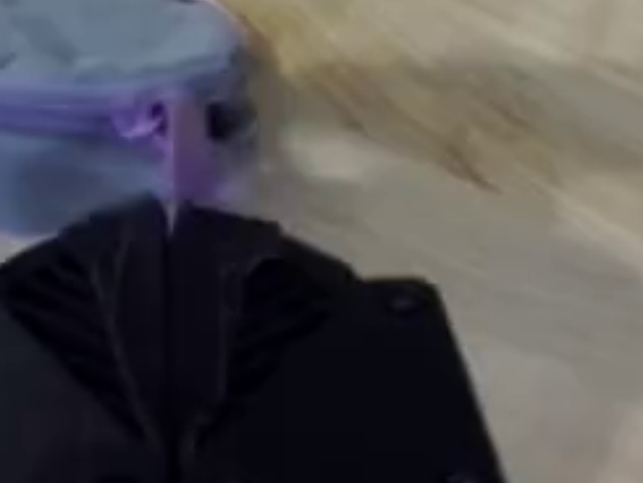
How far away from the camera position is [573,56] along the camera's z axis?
12.66 inches

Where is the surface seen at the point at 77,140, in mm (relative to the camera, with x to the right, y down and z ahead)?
(-60, -25, 229)

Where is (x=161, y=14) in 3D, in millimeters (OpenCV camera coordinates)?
(-45, -65, 267)

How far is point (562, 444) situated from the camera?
0.336 m

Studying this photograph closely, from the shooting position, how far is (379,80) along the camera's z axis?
31.9cm

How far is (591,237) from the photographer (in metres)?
0.329

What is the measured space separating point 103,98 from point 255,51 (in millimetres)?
99

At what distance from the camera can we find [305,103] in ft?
1.044

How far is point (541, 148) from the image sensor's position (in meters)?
0.324

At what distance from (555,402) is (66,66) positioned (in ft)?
0.644

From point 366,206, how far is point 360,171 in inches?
0.45

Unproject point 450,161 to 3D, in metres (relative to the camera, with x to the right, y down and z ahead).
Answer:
(0.041, -0.027, 0.323)

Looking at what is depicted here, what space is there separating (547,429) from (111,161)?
0.179 m

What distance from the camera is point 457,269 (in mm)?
327

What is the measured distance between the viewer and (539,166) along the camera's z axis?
0.325 m

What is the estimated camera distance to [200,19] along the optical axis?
0.268 metres
